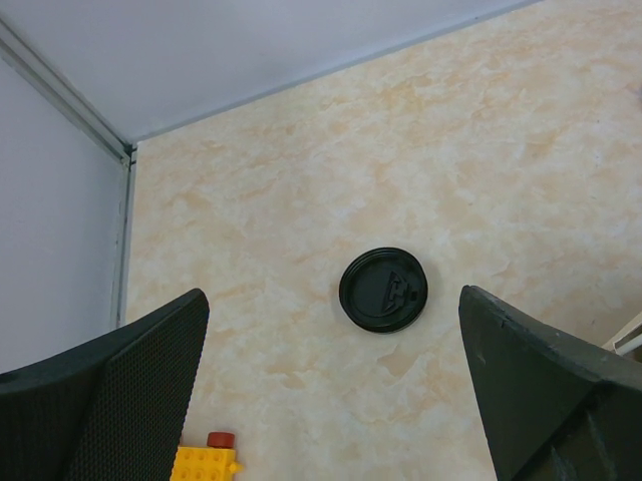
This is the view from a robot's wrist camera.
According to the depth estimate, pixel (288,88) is 69.4 cm from the camera.
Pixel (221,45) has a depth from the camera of 65.3 cm.
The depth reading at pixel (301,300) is 50.6 cm.
